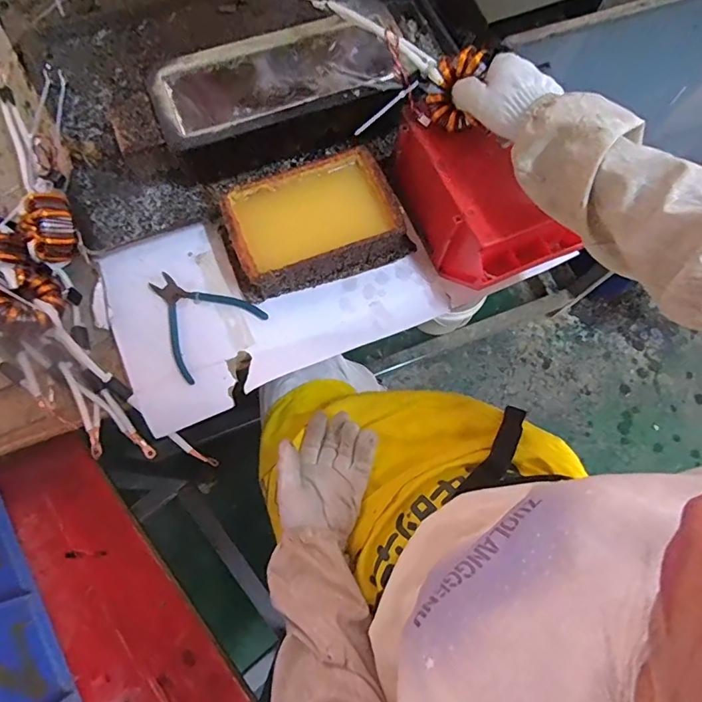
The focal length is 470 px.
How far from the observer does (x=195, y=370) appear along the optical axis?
0.564m

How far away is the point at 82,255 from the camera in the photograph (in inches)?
23.09

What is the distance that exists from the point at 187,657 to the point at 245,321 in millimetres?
400

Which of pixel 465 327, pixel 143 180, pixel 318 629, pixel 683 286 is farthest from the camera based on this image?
pixel 465 327

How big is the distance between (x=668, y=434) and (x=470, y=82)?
52.76 inches

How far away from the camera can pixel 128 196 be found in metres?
0.638

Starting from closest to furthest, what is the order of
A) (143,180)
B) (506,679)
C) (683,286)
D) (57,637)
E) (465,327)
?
(506,679) < (683,286) < (57,637) < (143,180) < (465,327)

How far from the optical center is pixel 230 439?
4.064 feet

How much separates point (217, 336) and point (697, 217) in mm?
492

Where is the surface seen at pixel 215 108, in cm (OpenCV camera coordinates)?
(-17.2, -30.8, 59.0)

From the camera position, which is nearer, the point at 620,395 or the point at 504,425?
the point at 504,425

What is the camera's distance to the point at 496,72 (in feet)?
1.537

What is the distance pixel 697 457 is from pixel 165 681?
148.5cm

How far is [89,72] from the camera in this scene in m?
0.693

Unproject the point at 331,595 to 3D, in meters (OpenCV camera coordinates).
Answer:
(-0.019, 0.231, 0.440)

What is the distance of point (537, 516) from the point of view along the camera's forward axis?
0.964ft

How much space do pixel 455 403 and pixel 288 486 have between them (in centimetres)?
22.1

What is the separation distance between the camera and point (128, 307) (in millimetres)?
581

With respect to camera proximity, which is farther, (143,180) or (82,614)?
(143,180)

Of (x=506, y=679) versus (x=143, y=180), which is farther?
(x=143, y=180)

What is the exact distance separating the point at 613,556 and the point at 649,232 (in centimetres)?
26.5

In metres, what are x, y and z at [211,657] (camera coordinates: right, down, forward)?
(-0.163, 0.357, 0.543)

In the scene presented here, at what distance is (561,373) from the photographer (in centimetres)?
142.4
